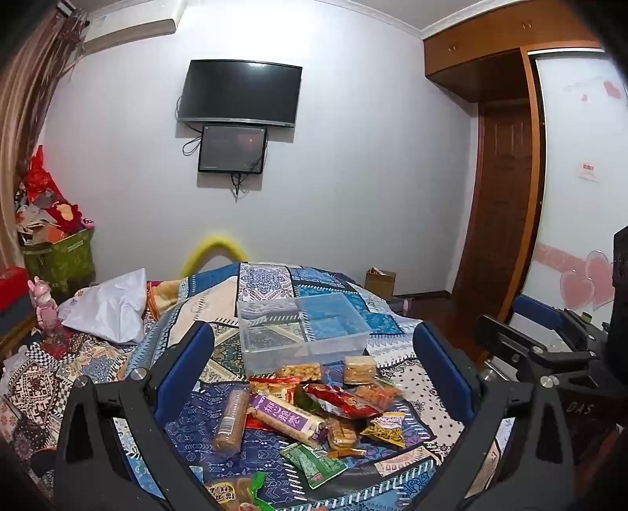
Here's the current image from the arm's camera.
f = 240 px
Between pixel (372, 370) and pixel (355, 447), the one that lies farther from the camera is pixel (372, 370).
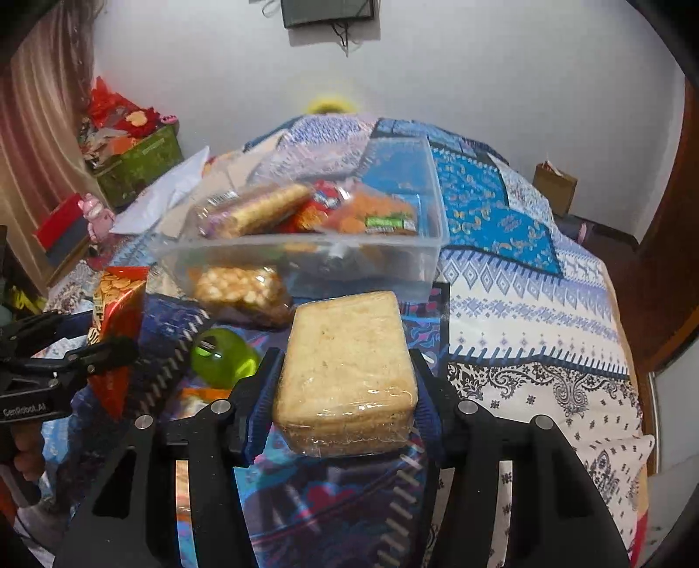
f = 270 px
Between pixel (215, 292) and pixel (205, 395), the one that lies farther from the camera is pixel (215, 292).
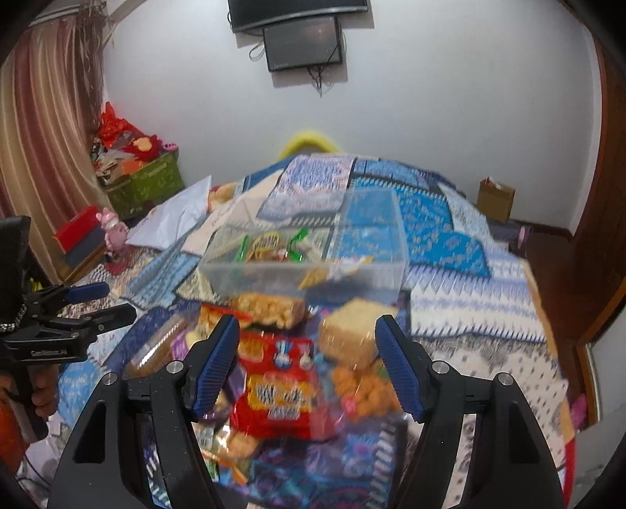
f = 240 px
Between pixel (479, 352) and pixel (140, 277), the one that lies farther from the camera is pixel (140, 277).
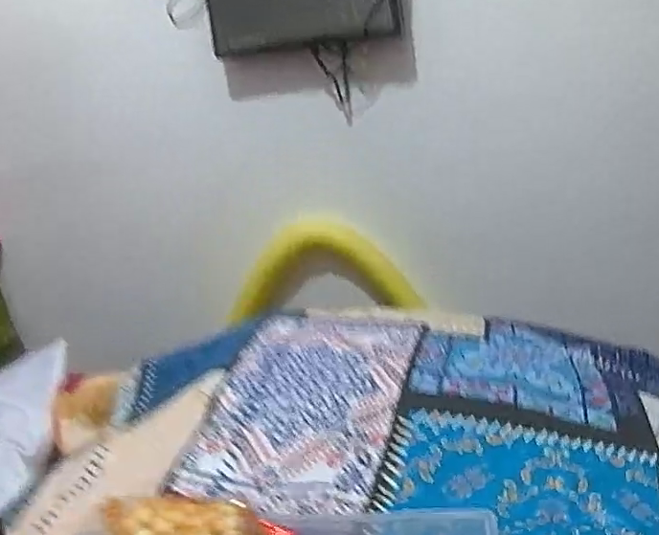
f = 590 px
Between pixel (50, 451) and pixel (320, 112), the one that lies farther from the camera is pixel (320, 112).
